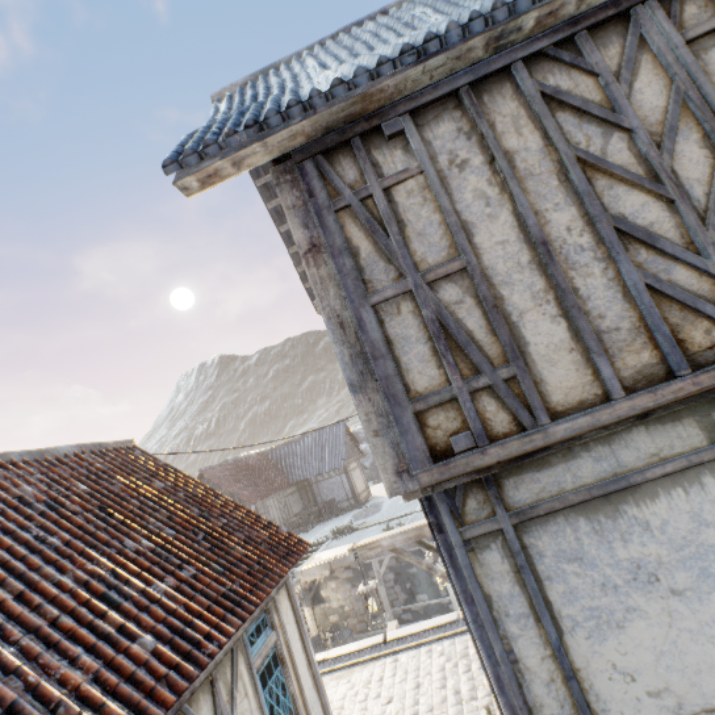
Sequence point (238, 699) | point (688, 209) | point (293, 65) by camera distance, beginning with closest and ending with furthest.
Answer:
point (688, 209), point (238, 699), point (293, 65)

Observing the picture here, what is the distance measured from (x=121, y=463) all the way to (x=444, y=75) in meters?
7.74

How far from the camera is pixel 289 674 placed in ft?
18.5

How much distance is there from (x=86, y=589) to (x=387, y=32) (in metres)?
7.11

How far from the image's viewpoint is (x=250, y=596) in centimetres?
544

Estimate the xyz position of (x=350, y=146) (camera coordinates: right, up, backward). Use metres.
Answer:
(-0.07, 1.83, -3.59)

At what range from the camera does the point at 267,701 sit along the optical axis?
5035mm

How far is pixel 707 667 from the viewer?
3256 mm

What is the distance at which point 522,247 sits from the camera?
3.25 metres

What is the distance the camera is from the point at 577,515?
3508mm

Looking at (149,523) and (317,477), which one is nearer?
(149,523)

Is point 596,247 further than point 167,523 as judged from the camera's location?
No

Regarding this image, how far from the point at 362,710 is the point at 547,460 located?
6979mm

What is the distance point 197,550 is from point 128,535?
3.13ft

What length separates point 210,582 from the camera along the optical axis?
17.5 ft

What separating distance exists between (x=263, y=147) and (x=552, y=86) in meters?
2.38

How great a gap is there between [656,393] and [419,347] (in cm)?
162

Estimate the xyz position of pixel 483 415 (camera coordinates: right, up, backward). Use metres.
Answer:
(0.92, -0.43, -3.15)

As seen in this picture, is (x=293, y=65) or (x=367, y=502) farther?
(x=367, y=502)

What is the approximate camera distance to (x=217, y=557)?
595 centimetres

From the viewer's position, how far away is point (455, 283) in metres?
3.30

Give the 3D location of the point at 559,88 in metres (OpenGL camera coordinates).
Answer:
(1.61, 2.15, -3.36)

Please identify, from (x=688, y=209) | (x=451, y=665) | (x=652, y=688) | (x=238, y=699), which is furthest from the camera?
(x=451, y=665)
